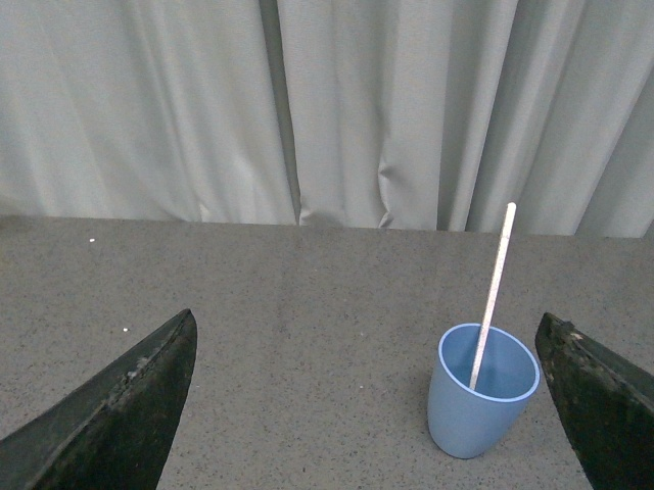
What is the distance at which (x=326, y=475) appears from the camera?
351 millimetres

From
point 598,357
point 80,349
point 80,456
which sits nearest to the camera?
point 80,456

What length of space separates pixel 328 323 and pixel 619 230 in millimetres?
579

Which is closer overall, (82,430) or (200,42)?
(82,430)

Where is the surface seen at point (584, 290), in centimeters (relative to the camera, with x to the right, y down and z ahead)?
(37.7, 5.8, 59.3)

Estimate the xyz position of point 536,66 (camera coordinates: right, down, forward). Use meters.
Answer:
(0.288, -0.253, 0.554)

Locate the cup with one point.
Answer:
(480, 393)

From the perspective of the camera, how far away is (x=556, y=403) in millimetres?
91

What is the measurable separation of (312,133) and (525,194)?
38.7 centimetres

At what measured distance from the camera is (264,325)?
1.602 feet

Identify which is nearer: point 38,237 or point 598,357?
point 598,357

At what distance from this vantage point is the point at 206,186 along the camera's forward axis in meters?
0.630

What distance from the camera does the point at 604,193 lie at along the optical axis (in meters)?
0.697

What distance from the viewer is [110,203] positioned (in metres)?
0.644

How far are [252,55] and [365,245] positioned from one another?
31.8 cm

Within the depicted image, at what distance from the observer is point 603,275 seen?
627 mm

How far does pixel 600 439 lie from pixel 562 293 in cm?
58.3

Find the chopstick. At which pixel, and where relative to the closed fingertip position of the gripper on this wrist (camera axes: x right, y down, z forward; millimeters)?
[495, 286], offset (120, 9, 214)

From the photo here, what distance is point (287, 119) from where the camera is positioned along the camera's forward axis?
583mm
